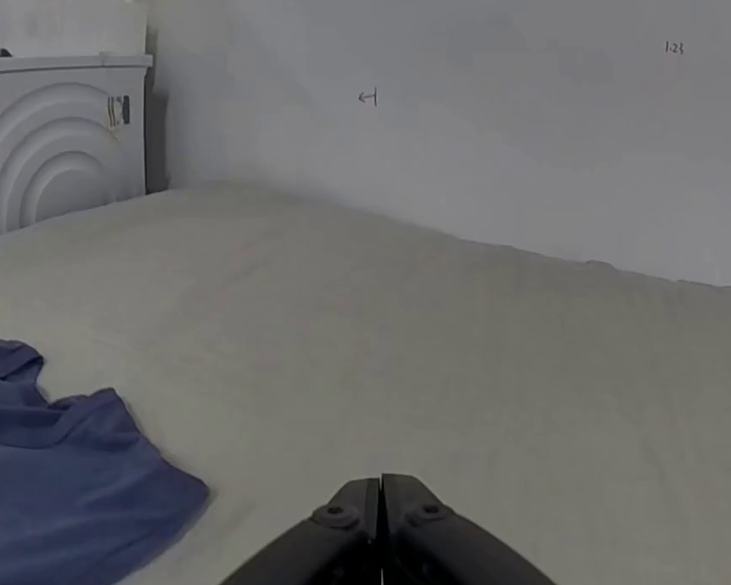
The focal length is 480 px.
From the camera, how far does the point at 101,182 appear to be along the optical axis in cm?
107.4

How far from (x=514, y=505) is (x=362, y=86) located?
3.146 ft

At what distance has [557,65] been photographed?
86.0cm

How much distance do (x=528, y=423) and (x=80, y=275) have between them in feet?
1.950

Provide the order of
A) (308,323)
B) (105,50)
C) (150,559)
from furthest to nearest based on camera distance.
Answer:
(105,50), (308,323), (150,559)

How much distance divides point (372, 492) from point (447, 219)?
1000 mm

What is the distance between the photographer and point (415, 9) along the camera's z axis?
36.55 inches

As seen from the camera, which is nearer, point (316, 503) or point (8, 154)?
point (316, 503)

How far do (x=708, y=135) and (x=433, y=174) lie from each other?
605 mm

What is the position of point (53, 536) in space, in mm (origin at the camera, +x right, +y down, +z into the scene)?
(-203, 159, 248)

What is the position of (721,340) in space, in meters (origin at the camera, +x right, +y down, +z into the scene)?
(0.511, 0.076, 0.572)

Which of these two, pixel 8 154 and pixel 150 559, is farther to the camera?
pixel 8 154

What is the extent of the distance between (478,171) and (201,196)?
62.1 centimetres

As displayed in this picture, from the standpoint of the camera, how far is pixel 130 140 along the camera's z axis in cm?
113.0

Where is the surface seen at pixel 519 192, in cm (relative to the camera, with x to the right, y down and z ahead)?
(32.6, -21.3, 97.9)

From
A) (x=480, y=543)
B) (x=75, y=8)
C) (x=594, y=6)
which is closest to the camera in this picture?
(x=480, y=543)

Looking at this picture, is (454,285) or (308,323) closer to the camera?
(308,323)

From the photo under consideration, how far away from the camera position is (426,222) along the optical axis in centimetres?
108.3

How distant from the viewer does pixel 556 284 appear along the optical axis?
737mm

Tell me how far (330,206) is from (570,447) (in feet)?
2.628

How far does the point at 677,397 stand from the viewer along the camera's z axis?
0.443 meters

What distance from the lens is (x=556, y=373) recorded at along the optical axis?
487mm

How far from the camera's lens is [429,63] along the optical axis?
37.84 inches
